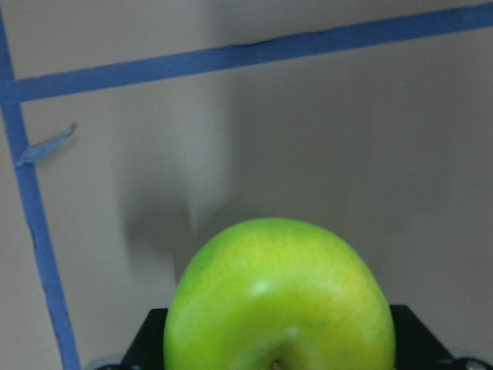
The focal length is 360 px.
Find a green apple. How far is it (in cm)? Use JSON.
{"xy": [276, 294], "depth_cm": 12.5}
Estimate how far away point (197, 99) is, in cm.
16.3
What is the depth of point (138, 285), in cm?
18.5
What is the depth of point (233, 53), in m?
0.157
